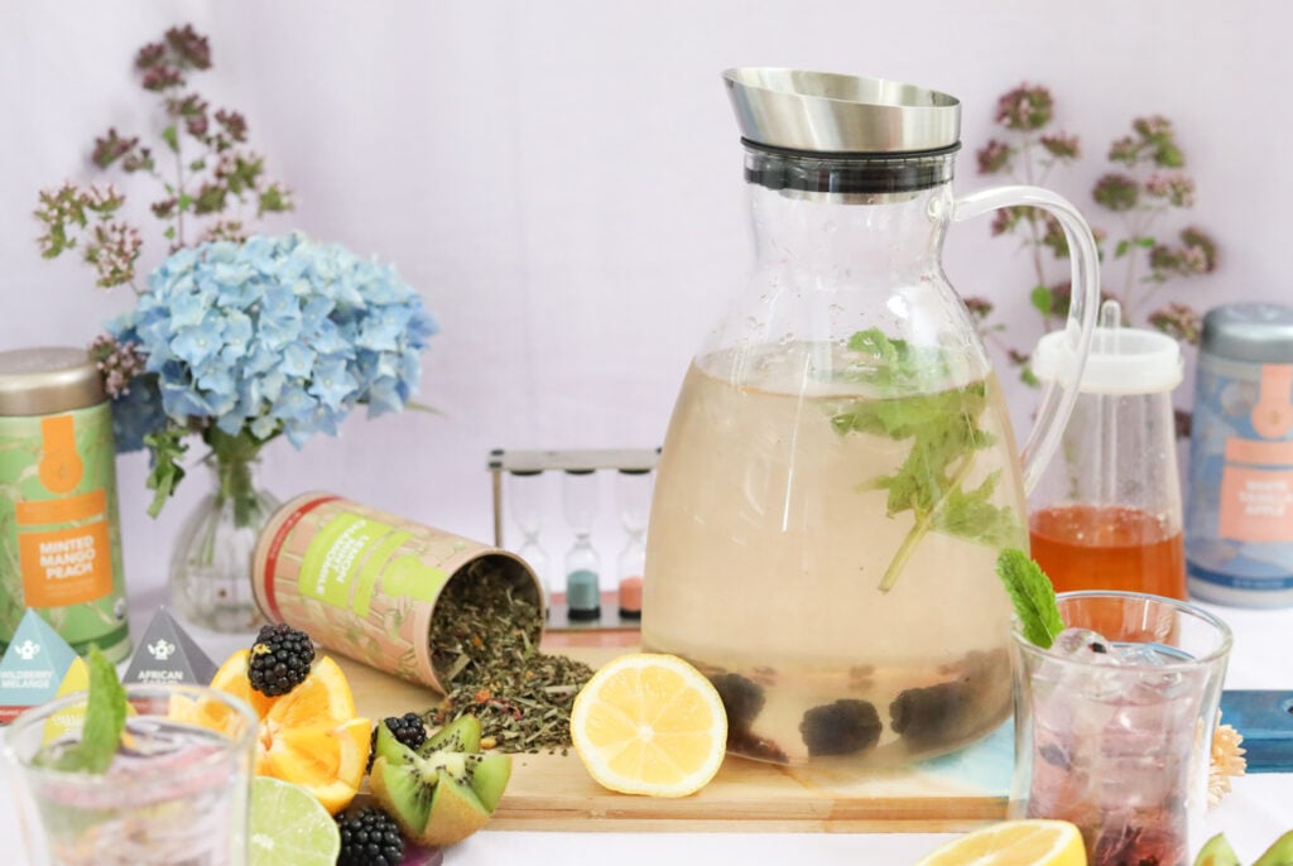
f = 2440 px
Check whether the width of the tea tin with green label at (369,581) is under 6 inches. yes
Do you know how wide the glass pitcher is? about 6.1 inches
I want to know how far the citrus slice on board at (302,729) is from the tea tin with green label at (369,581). about 5.3 inches
